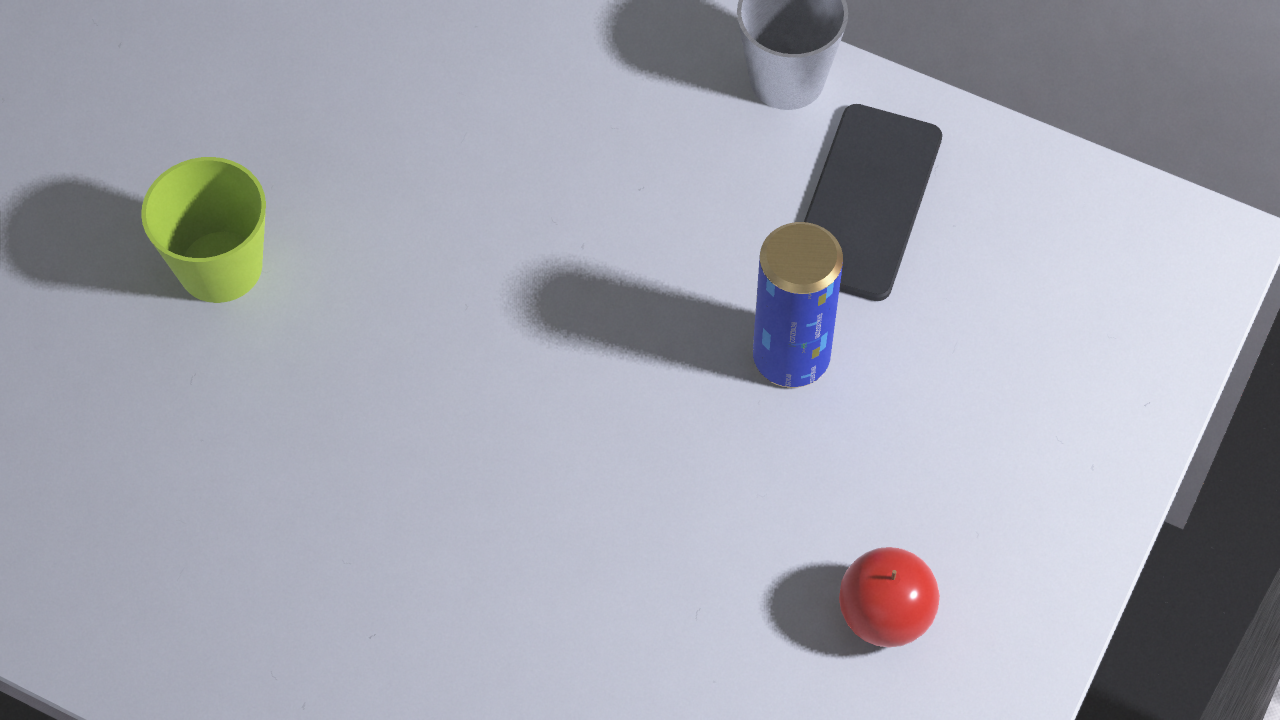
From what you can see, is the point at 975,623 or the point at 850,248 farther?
the point at 850,248

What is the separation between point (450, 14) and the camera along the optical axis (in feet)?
6.104

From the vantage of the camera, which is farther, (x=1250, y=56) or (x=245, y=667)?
(x=1250, y=56)

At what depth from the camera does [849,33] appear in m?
2.232

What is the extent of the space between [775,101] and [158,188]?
0.440 meters

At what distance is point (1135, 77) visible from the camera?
82.40 inches

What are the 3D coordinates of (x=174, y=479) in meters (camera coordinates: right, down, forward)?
(-0.309, 0.079, 1.677)

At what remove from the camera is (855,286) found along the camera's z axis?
173.7cm

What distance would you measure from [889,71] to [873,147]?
74 millimetres

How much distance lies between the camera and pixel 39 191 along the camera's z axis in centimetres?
178.7

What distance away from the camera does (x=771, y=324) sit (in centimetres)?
164.2

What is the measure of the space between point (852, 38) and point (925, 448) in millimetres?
648

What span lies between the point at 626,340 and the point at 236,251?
0.270m

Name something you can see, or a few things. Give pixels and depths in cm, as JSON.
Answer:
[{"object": "can", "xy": [796, 303], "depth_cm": 160.6}, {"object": "cup", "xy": [790, 36], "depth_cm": 183.0}]

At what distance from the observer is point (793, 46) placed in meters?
1.837

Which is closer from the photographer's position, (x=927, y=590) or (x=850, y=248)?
(x=927, y=590)

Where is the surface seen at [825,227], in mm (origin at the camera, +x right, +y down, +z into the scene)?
(129, -92, 1761)

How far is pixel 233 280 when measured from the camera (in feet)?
5.621
